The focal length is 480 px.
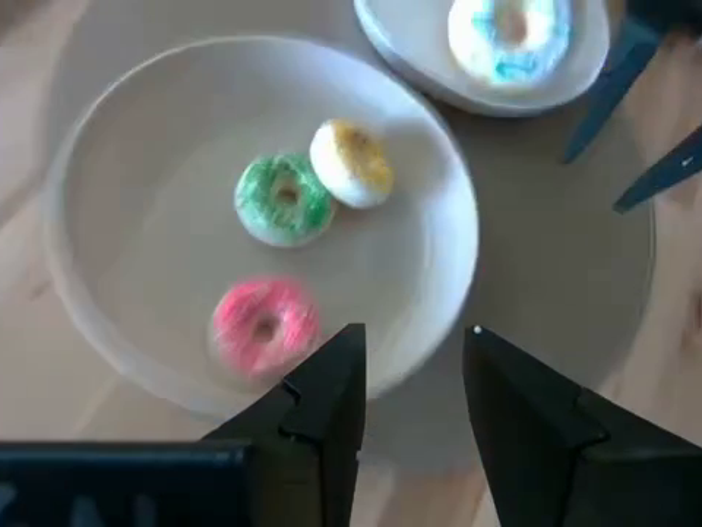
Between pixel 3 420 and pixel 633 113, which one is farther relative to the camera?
pixel 633 113

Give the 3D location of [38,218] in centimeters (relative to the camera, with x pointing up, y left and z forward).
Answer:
(2.1, 15.0, 23.6)

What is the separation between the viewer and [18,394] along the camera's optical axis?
209mm

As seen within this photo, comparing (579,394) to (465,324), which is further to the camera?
(465,324)

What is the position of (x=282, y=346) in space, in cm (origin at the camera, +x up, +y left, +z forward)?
(-3.7, 3.0, 21.3)

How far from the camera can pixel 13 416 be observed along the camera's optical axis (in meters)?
0.206

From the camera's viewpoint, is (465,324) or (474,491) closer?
(474,491)

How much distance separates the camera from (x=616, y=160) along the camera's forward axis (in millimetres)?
332

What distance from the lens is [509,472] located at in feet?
0.255

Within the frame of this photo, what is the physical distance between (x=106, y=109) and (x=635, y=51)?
23.1 cm

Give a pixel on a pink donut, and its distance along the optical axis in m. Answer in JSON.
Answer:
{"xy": [262, 325], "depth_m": 0.214}

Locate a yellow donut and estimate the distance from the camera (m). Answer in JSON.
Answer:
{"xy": [353, 158], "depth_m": 0.240}

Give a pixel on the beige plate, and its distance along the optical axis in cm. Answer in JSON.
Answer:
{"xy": [129, 174], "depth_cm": 23.6}

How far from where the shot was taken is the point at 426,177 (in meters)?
0.267

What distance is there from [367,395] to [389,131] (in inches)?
5.98

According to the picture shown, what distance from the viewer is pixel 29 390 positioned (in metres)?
0.211

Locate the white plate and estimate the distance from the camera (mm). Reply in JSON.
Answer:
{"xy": [413, 66], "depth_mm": 294}

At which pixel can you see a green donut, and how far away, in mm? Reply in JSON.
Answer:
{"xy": [284, 198], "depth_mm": 240}

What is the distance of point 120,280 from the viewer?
21.6 cm

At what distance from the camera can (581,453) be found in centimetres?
5.6

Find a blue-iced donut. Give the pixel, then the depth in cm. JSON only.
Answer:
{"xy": [509, 35], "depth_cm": 30.1}

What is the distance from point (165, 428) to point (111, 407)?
0.082ft

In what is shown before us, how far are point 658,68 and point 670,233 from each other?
0.161m
